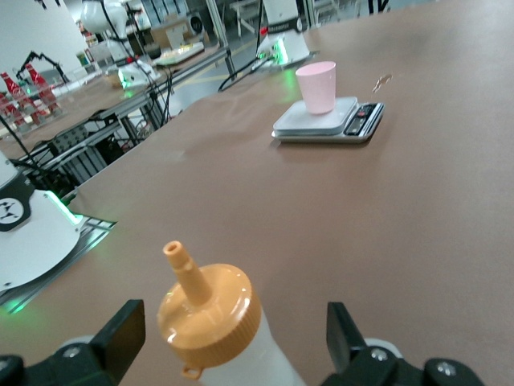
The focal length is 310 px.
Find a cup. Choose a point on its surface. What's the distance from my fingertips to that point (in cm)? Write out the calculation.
Where the fingertips would meet: at (238, 307), depth ~ 16.4 cm
Cup: at (317, 88), depth ~ 58.3 cm
Forward = object depth - fingertip depth = 58.3 - 16.4 = 41.9 cm
Right of the fingertips ~ 12.1 cm
Down from the fingertips ~ -25.9 cm
Distance = sqrt(forward**2 + right**2 + down**2) = sqrt(41.9**2 + 12.1**2 + (-25.9)**2) = 50.7 cm
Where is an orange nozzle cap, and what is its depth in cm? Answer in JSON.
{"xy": [210, 322], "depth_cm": 14.7}
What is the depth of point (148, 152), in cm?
81.2
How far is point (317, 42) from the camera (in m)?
1.341
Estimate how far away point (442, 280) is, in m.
0.308
